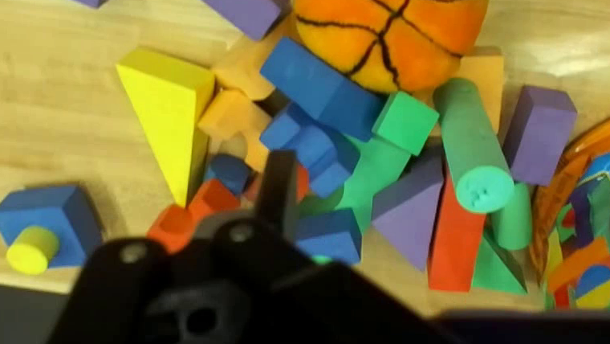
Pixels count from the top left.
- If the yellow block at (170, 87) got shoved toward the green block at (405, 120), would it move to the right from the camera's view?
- yes
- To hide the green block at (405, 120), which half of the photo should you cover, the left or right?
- right
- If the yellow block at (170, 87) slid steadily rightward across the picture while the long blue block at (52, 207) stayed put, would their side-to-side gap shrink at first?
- no
